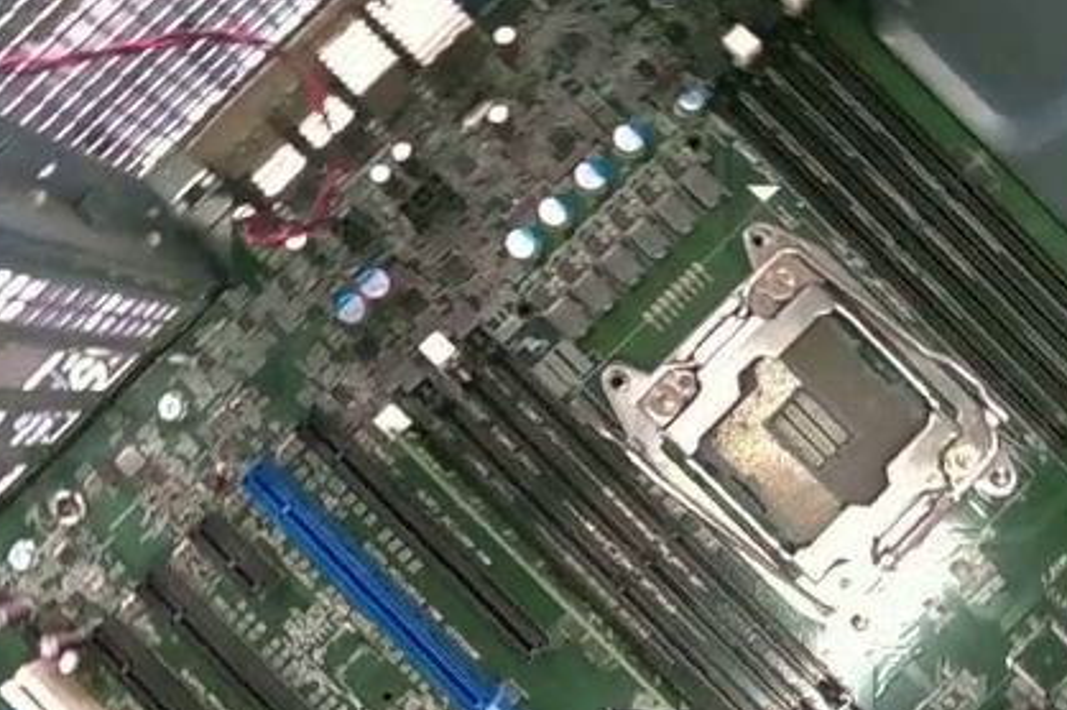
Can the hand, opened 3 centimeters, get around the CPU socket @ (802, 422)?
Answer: nope
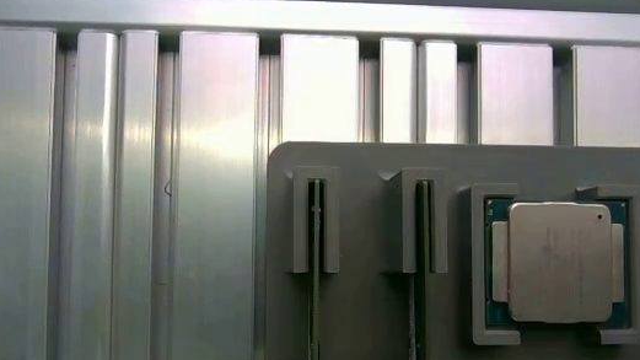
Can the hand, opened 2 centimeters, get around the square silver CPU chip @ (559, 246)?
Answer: nope
